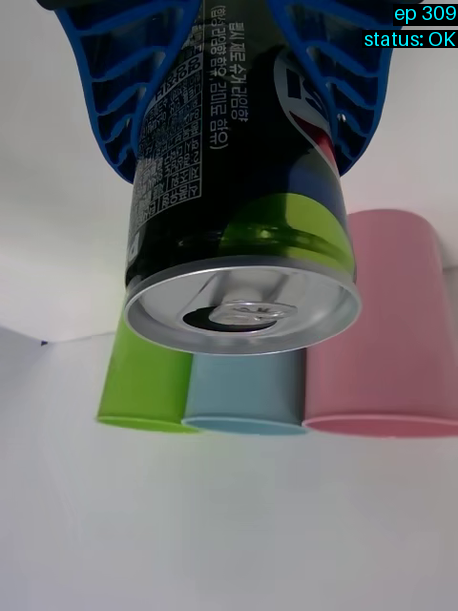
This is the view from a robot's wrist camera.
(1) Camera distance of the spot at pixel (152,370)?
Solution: about 522 millimeters
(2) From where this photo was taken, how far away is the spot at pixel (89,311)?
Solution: about 760 millimeters
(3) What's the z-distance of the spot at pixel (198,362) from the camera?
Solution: about 475 millimeters
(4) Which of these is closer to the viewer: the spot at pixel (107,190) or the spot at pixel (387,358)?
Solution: the spot at pixel (387,358)
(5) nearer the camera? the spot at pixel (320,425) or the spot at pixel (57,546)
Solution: the spot at pixel (320,425)
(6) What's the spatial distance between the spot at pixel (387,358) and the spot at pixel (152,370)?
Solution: about 313 millimeters
